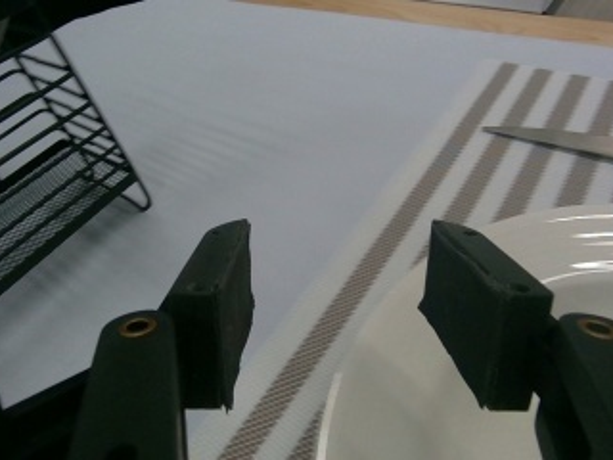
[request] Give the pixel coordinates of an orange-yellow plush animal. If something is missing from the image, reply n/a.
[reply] n/a
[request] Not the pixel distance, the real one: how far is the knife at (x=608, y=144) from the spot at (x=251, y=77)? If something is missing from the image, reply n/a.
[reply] The distance separating the knife at (x=608, y=144) and the spot at (x=251, y=77) is roughly 26.0 cm.
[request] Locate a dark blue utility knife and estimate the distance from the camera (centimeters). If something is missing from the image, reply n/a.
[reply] n/a
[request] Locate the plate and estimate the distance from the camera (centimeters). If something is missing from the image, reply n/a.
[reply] (x=589, y=278), 17.0 cm
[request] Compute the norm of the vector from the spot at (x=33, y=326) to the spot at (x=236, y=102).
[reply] The spot at (x=33, y=326) and the spot at (x=236, y=102) sit about 20.9 cm from each other.
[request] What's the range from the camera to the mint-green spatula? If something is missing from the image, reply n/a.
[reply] n/a
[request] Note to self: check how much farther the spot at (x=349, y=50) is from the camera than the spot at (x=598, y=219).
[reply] Relative to the spot at (x=598, y=219), the spot at (x=349, y=50) is further back by 17.9 cm.
